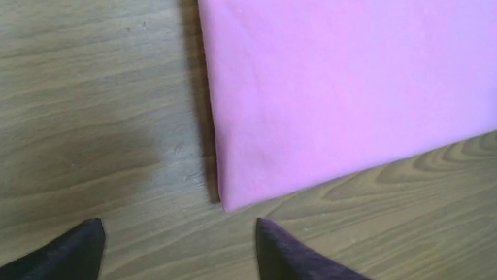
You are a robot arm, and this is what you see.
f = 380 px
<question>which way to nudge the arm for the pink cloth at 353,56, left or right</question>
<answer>Confirmed: right.</answer>
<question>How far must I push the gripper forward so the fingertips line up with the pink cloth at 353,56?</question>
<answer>Approx. 101mm.</answer>
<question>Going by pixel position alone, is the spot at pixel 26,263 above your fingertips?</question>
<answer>No.</answer>
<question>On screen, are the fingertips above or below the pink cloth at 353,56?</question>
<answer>In the 2D image, the fingertips are below the pink cloth at 353,56.</answer>
